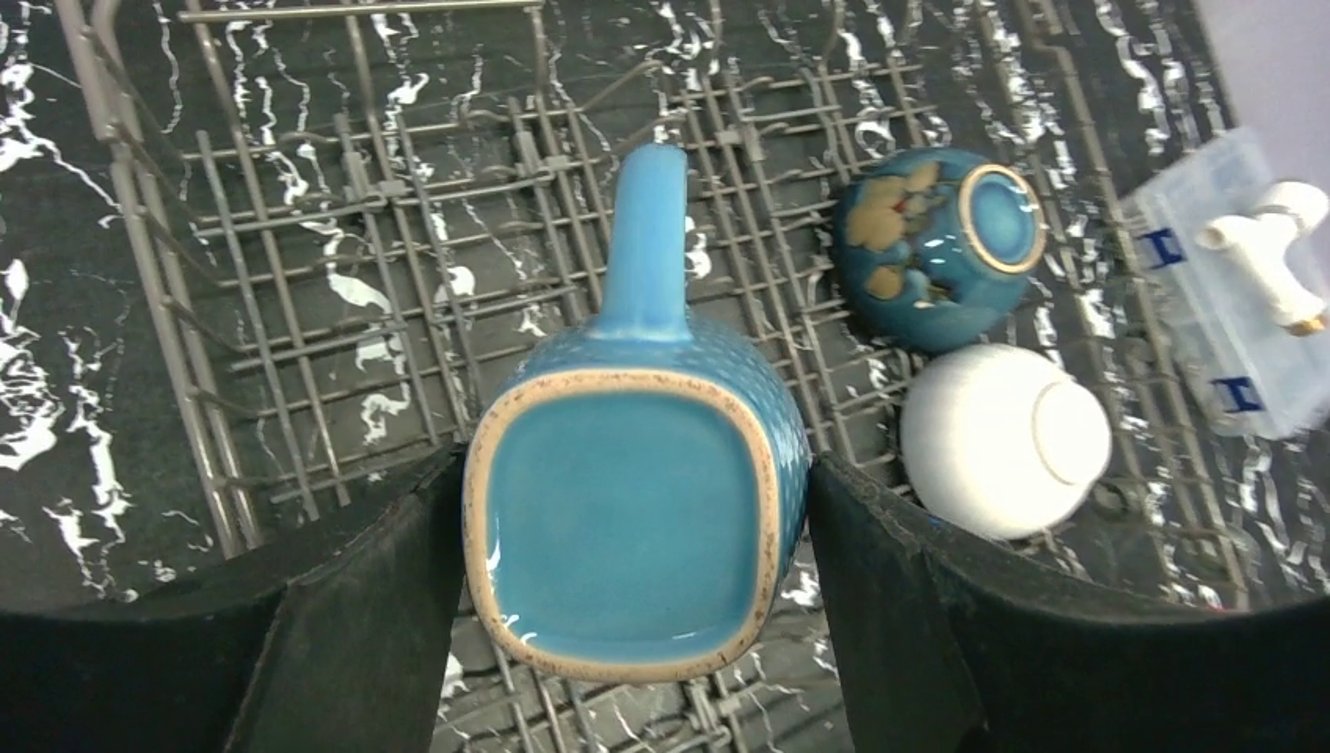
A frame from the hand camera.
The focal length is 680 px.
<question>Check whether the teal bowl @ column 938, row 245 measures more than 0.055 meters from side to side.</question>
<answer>Yes</answer>
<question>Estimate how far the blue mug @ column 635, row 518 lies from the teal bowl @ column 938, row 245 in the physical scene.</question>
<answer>Roughly 0.304 meters.</answer>
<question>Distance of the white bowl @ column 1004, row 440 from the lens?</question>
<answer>0.354 meters from the camera.</answer>
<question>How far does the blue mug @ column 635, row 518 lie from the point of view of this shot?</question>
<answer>Estimated at 0.105 meters.</answer>
